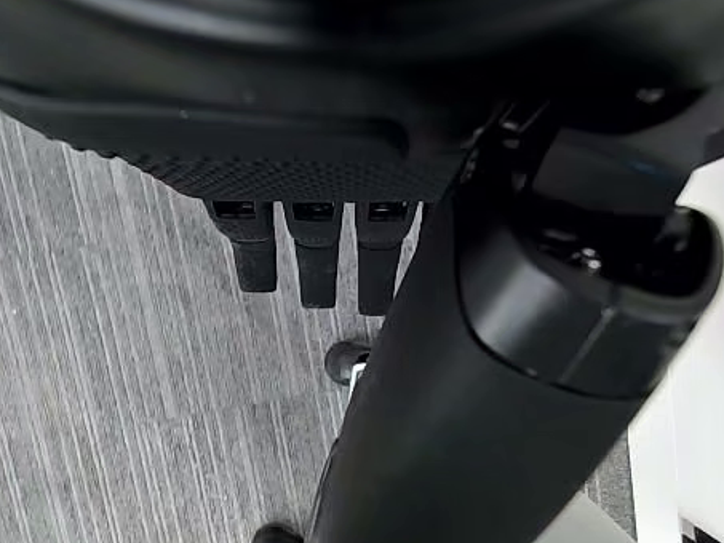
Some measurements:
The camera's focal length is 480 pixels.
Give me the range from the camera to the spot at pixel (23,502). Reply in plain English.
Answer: The camera is separated from the spot at pixel (23,502) by 61.4 centimeters.
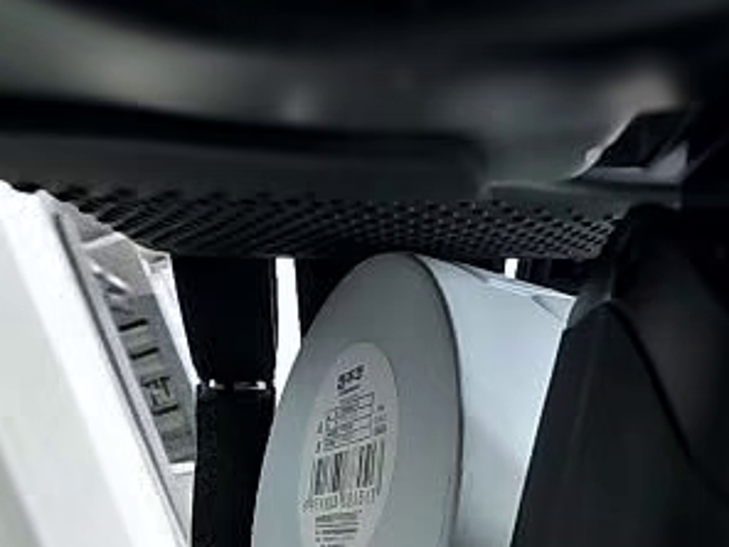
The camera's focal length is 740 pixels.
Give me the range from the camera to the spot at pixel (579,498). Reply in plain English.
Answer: The camera is separated from the spot at pixel (579,498) by 6.1 centimeters.
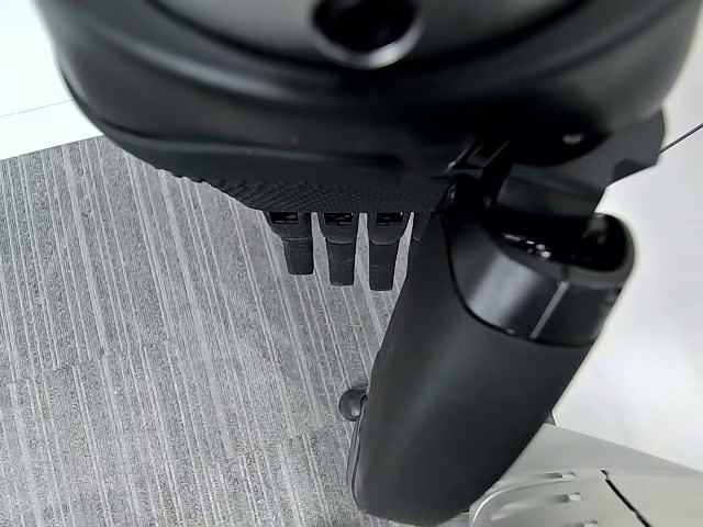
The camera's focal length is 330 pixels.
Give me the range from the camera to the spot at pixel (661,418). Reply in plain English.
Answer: The camera is separated from the spot at pixel (661,418) by 39.3 centimeters.
